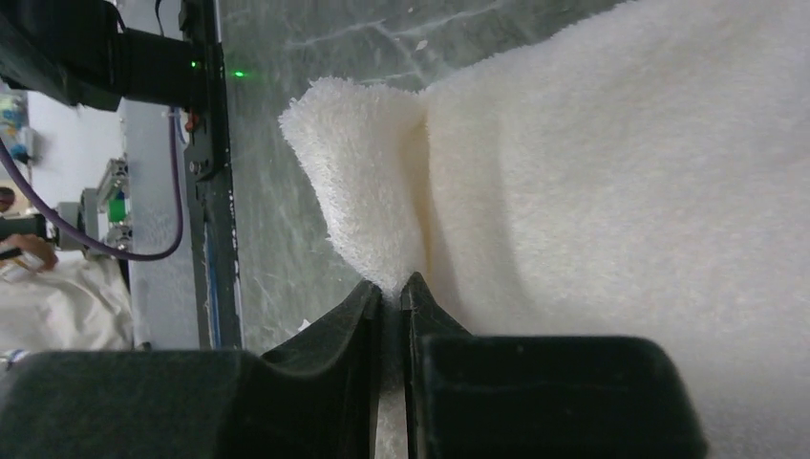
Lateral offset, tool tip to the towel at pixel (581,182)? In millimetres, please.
53 mm right
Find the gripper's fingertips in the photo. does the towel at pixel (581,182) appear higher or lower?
higher
